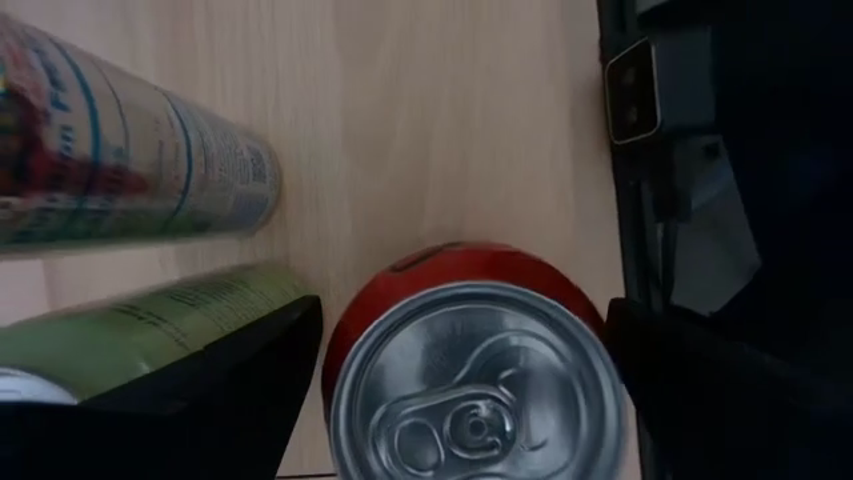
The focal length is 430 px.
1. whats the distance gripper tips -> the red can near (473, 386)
3 centimeters
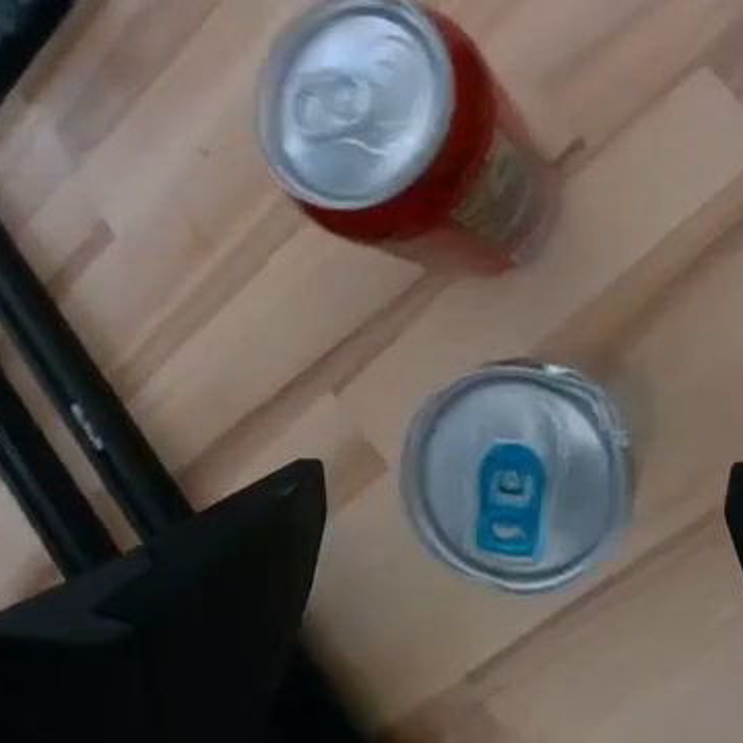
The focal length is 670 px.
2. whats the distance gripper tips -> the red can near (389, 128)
10 centimeters
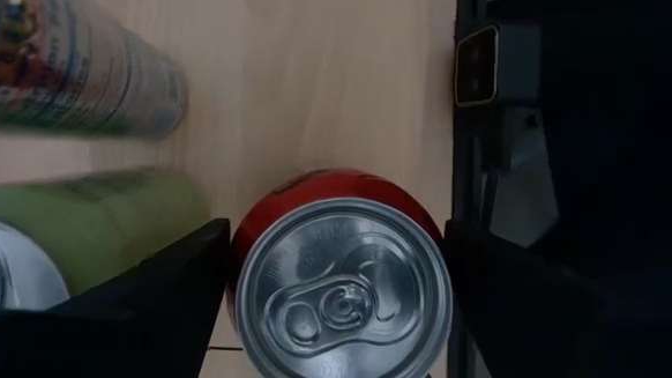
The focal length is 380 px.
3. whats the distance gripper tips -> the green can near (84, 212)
7 centimeters
